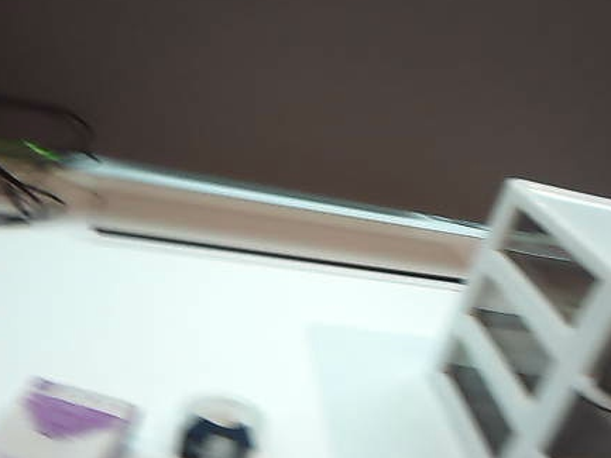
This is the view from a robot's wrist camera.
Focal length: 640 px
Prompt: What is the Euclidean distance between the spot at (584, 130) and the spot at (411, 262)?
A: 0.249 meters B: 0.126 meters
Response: A

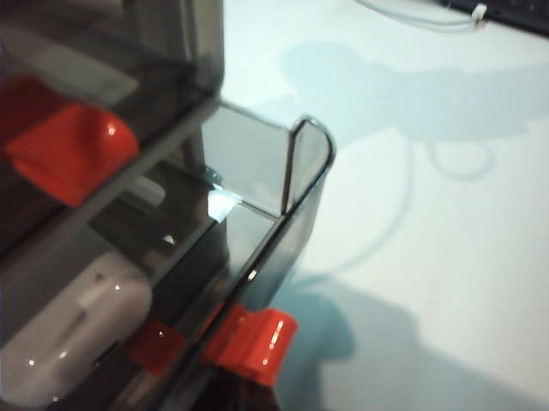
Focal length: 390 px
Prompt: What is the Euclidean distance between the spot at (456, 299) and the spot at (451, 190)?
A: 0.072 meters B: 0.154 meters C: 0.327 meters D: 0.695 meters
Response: A

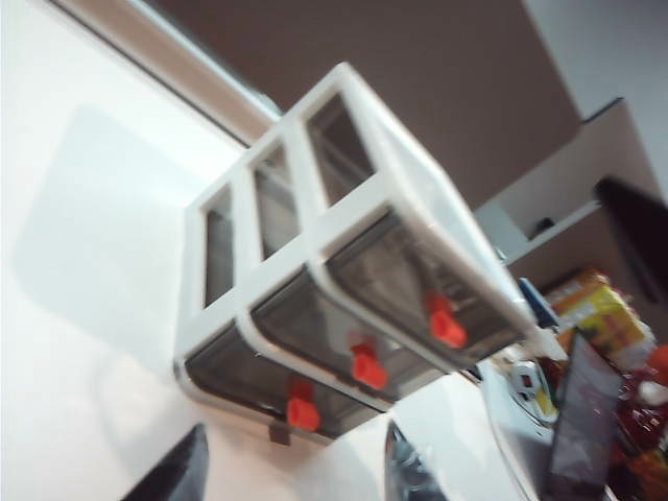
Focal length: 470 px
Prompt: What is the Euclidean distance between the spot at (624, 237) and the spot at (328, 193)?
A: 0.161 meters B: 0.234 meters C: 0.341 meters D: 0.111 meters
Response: A

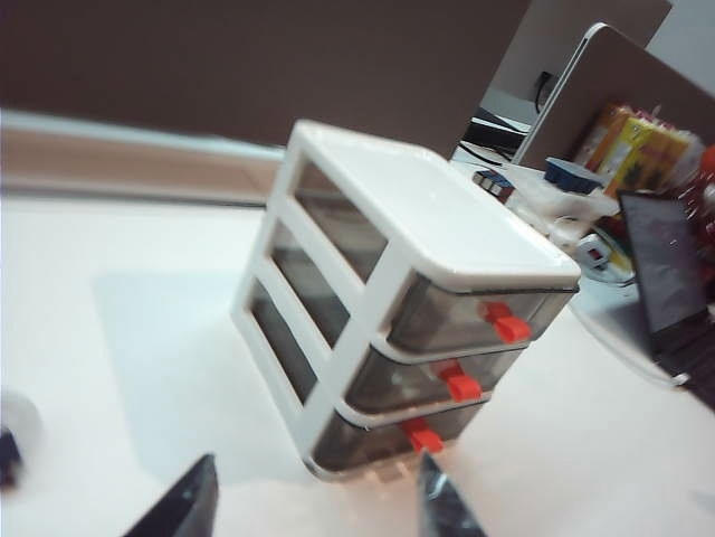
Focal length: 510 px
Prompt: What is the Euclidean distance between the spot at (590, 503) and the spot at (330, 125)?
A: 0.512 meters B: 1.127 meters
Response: A

